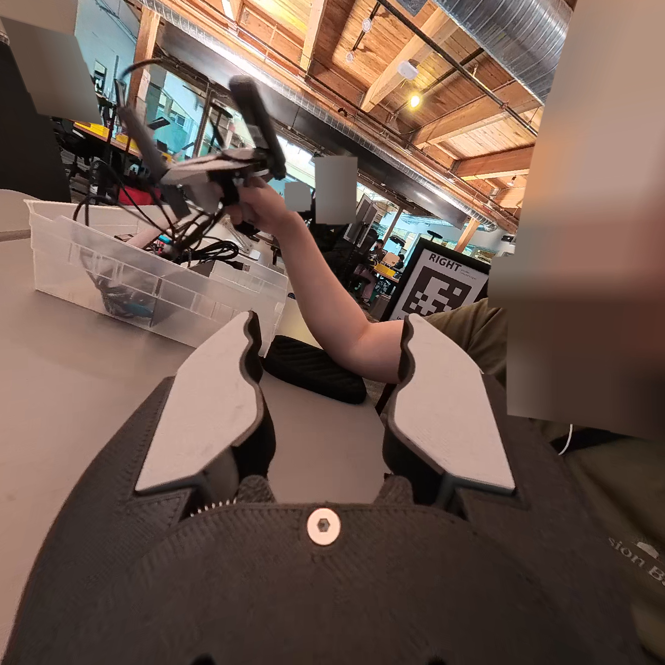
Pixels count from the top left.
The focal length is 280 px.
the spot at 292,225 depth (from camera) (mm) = 427
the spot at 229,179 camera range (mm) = 373
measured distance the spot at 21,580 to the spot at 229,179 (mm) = 403
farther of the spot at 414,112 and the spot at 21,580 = spot at 414,112
